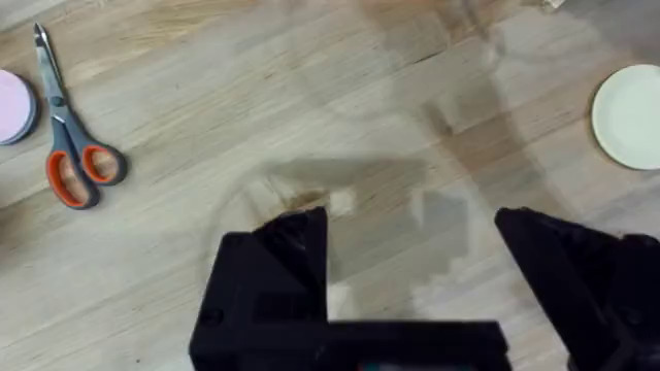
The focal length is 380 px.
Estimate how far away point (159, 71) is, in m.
0.416
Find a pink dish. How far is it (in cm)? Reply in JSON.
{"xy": [15, 108], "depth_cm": 40.1}
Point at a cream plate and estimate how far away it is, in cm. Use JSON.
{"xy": [629, 116], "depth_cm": 40.8}
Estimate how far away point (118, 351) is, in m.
0.404
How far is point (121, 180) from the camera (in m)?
0.408
